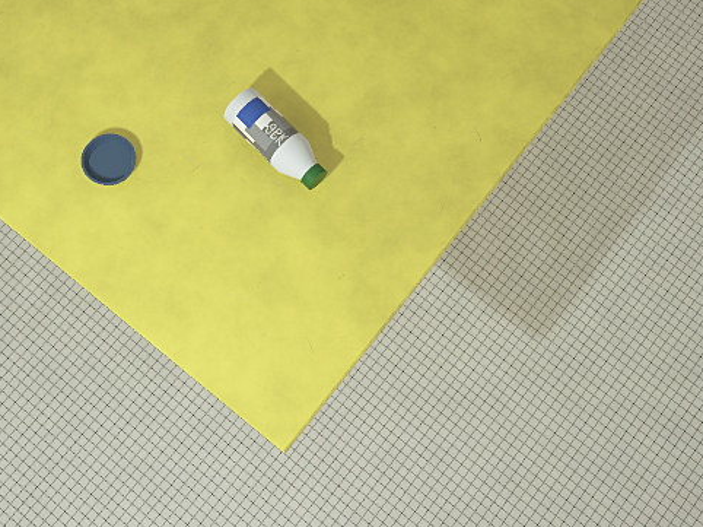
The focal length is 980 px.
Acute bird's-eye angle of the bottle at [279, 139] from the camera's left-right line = 46°
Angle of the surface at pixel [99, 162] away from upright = 90°
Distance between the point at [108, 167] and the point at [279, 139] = 0.206 meters
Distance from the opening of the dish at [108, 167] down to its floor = 0.011 meters
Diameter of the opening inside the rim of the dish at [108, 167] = 0.057 meters
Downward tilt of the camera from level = 76°
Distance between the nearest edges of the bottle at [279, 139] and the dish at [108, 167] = 0.110 meters
